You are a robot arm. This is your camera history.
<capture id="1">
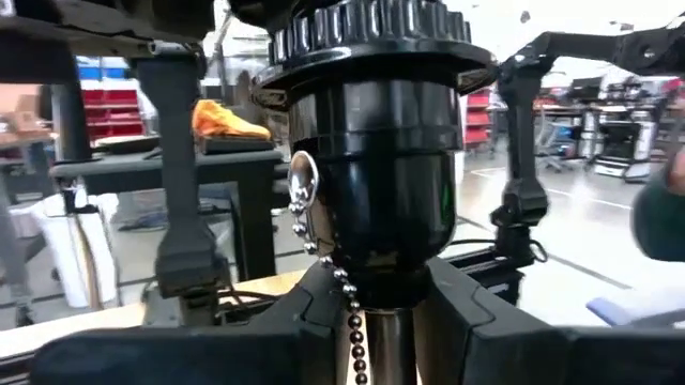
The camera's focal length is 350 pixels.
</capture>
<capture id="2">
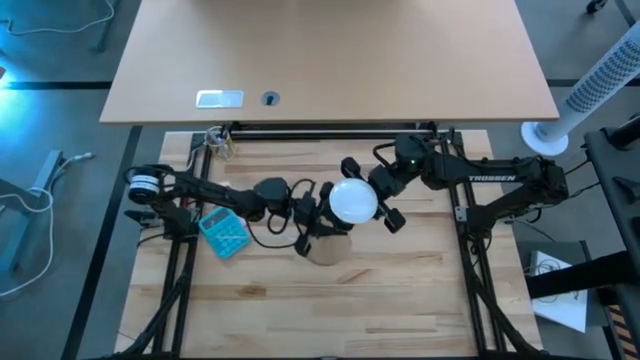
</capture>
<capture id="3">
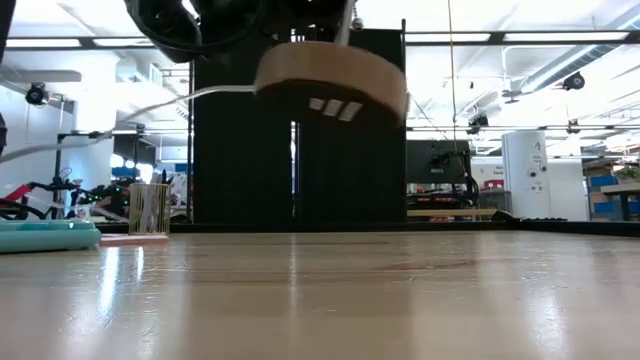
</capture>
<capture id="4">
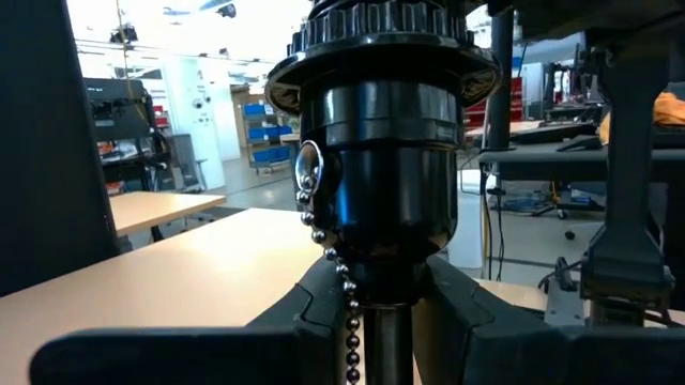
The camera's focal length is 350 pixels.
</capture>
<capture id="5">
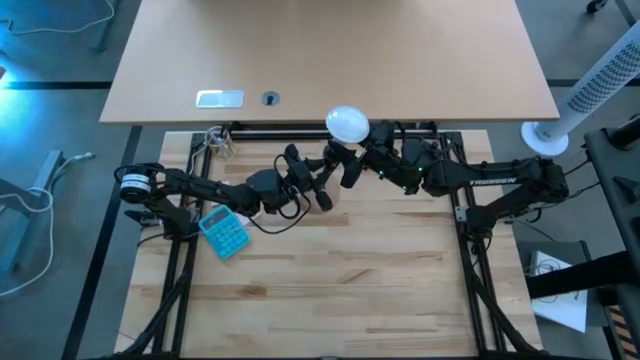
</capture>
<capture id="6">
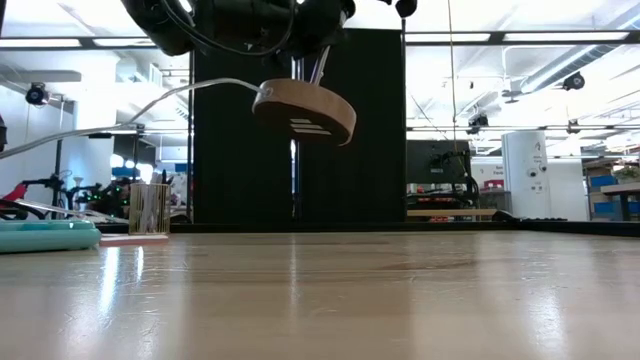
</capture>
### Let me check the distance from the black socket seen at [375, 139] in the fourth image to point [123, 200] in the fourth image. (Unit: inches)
76.5

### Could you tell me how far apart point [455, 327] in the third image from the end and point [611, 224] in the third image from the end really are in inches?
18.2

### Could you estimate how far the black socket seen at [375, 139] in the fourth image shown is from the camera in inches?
2.9

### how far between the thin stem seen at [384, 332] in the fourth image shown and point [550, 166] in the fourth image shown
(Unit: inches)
30.4

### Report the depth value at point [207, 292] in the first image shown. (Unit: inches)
18.5

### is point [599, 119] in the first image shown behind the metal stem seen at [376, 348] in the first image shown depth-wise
Yes

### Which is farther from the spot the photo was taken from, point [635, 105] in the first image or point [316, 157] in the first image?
point [635, 105] in the first image

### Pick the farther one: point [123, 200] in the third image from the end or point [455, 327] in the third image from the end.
point [123, 200] in the third image from the end

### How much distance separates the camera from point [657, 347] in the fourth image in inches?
1.4

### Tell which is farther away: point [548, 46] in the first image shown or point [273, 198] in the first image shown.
point [273, 198] in the first image shown

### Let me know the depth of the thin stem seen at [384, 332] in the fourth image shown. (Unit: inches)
3.2

